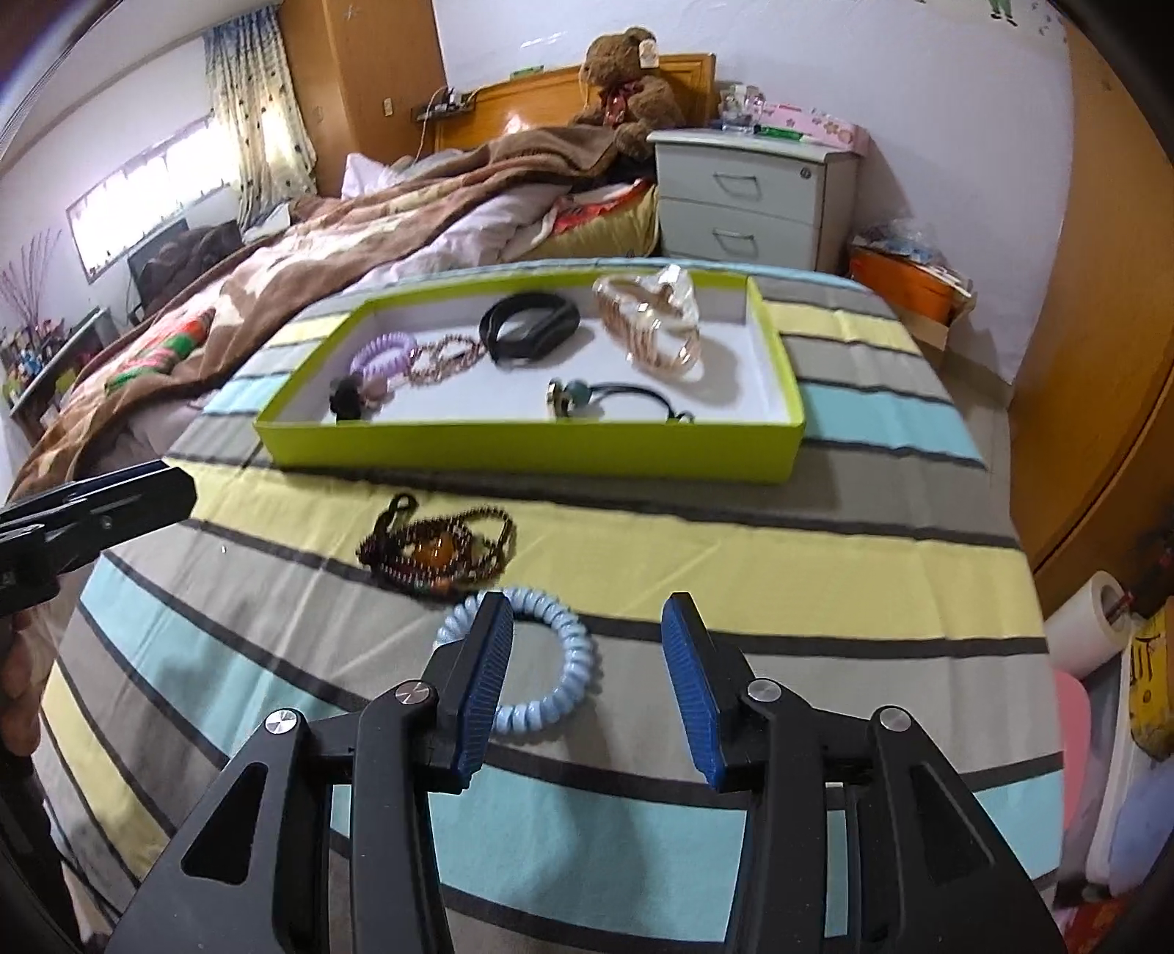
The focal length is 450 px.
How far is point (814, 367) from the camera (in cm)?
23.2
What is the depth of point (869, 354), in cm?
23.7
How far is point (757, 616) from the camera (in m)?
0.14
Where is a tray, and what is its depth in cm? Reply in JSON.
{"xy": [743, 359], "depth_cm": 24.0}
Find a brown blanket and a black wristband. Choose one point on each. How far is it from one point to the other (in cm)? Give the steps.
Brown blanket: pixel (405, 216), depth ≈ 90.8 cm
Black wristband: pixel (556, 326), depth ≈ 25.1 cm
Difference in the image plane ≈ 72.9 cm
Depth difference = 90.8 − 25.1 = 65.7 cm
Total distance = √(difference in the image plane² + depth difference²) = √(72.9² + 65.7²) = 98.1 cm
